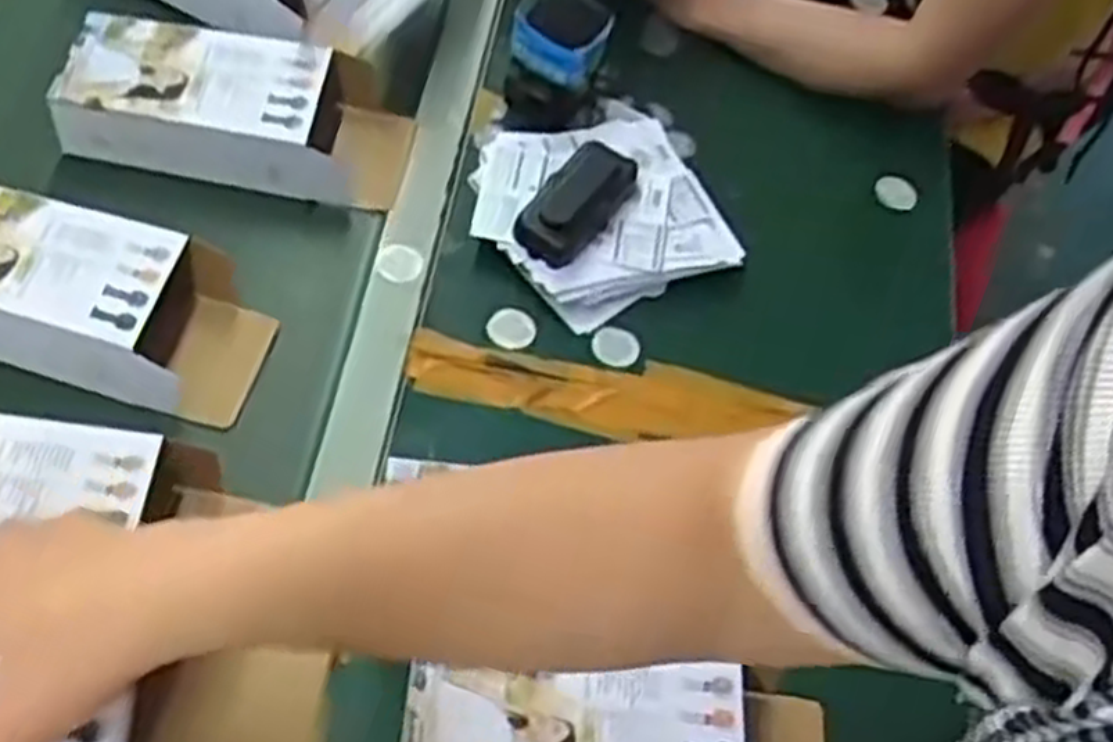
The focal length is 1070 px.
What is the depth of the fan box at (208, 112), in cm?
81.3
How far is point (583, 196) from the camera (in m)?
0.769
